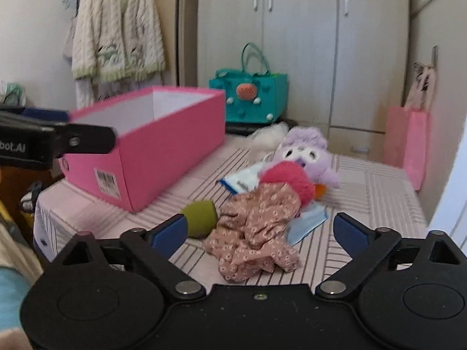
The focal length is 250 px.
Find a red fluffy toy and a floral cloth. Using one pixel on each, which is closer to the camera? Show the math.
Red fluffy toy: pixel (289, 180), depth ≈ 27.4 cm
Floral cloth: pixel (256, 223), depth ≈ 23.8 cm
Compare the depths: 23.8 < 27.4
Answer: floral cloth
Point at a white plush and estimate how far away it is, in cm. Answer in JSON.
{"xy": [269, 134], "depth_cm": 42.4}
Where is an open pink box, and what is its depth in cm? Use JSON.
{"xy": [157, 144], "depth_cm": 31.4}
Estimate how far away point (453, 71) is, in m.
0.500
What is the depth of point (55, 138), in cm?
9.9
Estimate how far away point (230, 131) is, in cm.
106.9
